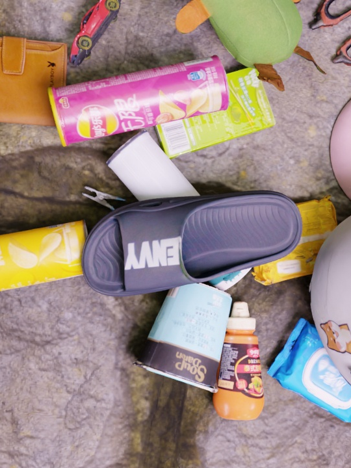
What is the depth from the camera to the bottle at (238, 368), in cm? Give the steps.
Edges: (238, 301), (238, 420)
Physical size parallel to the image plane ≈ 15.5 cm
Apparent size = 420 - 301 = 119 px
Focal length ≈ 600 px
Distance = focal length × physical size / apparent size = 600 × 15.5 / 119 = 78.2 cm
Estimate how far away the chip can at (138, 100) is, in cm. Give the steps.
Edges: (54, 117), (226, 78)
Physical size parallel to the image plane ≈ 21.7 cm
Apparent size = √((226 - 54)² + (117 - 78)²) = 176 px
Distance = focal length × physical size / apparent size = 600 × 21.7 / 176 = 74.0 cm
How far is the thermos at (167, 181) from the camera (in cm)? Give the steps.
Edges: (124, 144), (240, 280)
Physical size parallel to the image plane ≈ 22.9 cm
Apparent size = √((240 - 124)² + (280 - 144)²) = 179 px
Distance = focal length × physical size / apparent size = 600 × 22.9 / 179 = 76.8 cm
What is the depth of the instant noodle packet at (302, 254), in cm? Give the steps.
Edges: (328, 196), (266, 285)
Physical size parallel to the image plane ≈ 14.6 cm
Apparent size = √((328 - 266)² + (285 - 196)²) = 108 px
Distance = focal length × physical size / apparent size = 600 × 14.6 / 108 = 81.1 cm
